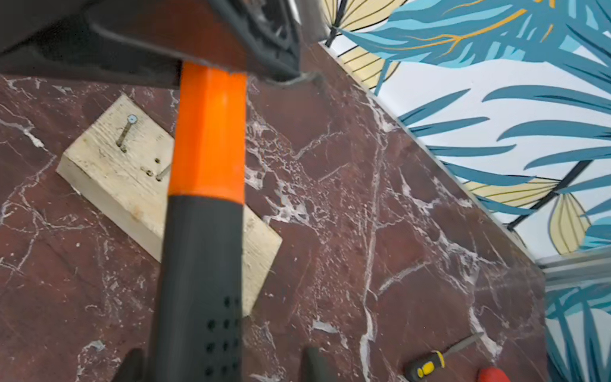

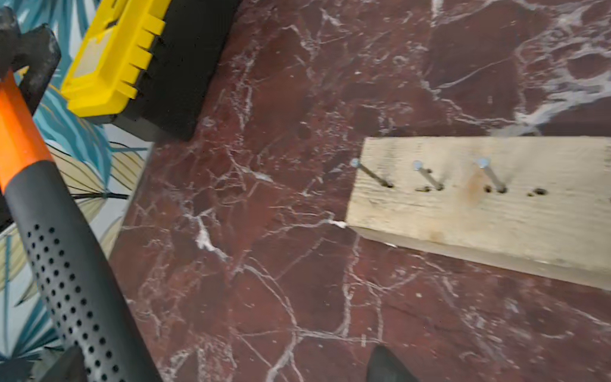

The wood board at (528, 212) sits 300 millimetres from the camera.
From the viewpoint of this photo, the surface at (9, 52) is 123 millimetres away.
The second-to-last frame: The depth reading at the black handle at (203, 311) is 83 millimetres.
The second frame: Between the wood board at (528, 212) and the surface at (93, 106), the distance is 512 millimetres.
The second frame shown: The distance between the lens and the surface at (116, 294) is 119 millimetres.
